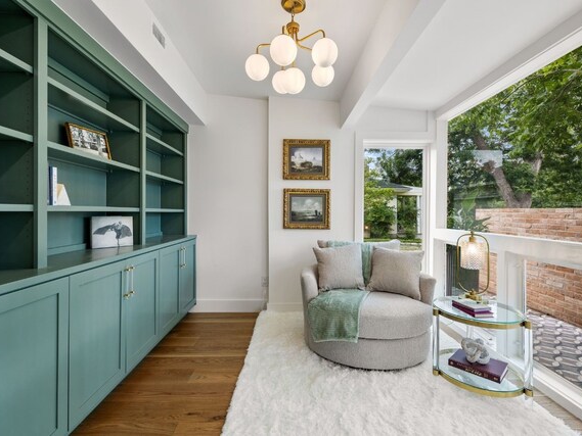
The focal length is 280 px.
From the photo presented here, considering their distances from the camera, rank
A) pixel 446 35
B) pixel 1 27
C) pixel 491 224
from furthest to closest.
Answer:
pixel 491 224 > pixel 446 35 > pixel 1 27

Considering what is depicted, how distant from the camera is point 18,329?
3.80ft

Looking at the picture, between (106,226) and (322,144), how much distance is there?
7.57 ft

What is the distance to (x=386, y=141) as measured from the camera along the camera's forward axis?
330cm

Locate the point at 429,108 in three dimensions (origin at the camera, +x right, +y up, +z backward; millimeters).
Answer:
(1603, 1265, -3152)

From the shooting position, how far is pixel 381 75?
206 cm

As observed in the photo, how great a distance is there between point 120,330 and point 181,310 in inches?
42.6

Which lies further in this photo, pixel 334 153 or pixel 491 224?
pixel 334 153

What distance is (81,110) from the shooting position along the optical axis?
1962 millimetres

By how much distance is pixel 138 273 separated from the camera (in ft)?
6.76

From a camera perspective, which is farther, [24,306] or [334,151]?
[334,151]

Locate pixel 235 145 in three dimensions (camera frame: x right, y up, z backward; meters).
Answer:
(-0.67, 0.89, -3.43)

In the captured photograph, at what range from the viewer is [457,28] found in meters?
1.80

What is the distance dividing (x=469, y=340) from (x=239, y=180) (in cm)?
276

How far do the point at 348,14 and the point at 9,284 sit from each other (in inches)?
94.0

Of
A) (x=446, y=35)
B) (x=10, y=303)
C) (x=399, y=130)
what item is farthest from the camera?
(x=399, y=130)

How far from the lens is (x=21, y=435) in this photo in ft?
3.84

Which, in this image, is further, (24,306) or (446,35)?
(446,35)

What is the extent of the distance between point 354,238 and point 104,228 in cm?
245

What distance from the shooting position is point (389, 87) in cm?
272

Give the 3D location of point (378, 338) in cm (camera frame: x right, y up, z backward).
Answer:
(66, -90, -204)

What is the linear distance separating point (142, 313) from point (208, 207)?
1578mm

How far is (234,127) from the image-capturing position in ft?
11.2
